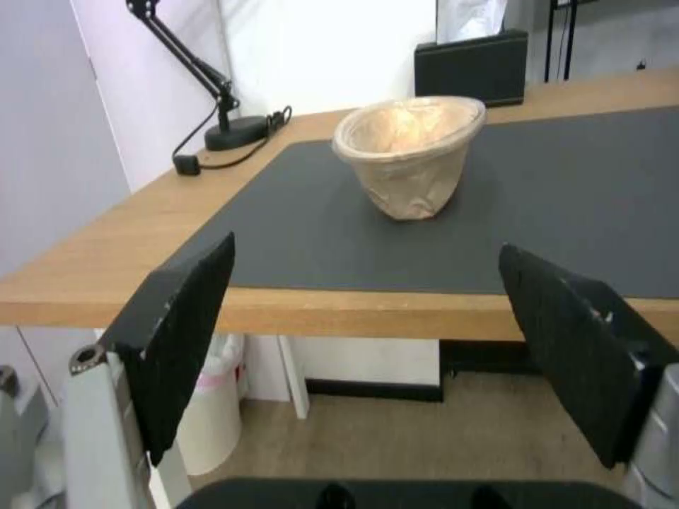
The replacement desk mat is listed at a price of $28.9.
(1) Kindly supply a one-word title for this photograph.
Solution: Workspace
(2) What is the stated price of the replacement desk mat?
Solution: The stated price of the replacement desk mat is $28.9.
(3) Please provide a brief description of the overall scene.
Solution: A pale, bowl-shaped vessel rests on a dark mat that covers part of a wooden surface. A black lamp and a dark box with white tissue protruding from it stand towards the back, and a white bin is visible below. Two black gripper fingers extend into view from the left and right.
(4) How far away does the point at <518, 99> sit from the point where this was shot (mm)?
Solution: 624 mm from the camera.
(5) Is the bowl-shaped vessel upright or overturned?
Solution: Upright
